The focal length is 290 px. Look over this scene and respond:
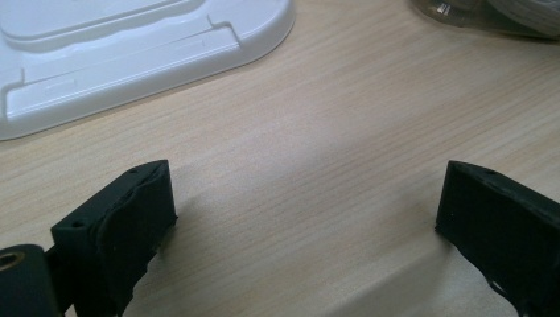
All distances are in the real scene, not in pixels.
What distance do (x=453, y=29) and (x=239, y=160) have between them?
0.404 ft

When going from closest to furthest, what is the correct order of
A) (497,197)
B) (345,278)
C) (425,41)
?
1. (497,197)
2. (345,278)
3. (425,41)

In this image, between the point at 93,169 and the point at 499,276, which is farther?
the point at 93,169

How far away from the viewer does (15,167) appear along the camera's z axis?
0.109m

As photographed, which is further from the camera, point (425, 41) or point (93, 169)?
point (425, 41)

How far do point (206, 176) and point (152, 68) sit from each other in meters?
0.052

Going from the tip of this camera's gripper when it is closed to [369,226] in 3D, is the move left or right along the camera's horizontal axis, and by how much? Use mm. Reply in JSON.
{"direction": "right", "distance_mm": 21}

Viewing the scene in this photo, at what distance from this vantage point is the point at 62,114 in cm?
11.4

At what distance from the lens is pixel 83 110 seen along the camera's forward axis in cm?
11.7

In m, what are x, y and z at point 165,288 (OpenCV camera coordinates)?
(-0.036, 0.041, 0.090)

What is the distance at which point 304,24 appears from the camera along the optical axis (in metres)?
0.142

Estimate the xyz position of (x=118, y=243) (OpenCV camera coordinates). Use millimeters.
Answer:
(-36, 19, 63)

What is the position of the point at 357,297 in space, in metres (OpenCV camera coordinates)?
(0.024, 0.043, 0.089)

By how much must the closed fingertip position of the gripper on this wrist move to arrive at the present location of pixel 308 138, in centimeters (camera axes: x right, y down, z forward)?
(0.2, -1.6, 0.1)

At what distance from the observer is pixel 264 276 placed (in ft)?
0.302

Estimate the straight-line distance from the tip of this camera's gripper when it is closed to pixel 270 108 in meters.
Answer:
0.032

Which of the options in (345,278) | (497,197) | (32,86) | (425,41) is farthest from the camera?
(425,41)

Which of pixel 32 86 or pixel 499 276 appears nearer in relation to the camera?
pixel 499 276

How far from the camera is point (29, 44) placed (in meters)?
0.124

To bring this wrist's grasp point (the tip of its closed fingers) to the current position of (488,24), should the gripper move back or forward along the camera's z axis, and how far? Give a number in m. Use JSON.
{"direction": "forward", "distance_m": 0.023}

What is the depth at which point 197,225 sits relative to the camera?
0.099m

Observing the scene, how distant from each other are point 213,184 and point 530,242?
0.298ft

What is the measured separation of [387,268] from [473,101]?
8.2 cm

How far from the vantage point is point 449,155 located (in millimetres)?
110

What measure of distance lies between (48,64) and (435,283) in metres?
0.171

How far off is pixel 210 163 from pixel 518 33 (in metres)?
0.154

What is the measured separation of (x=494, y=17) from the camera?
13.5 cm
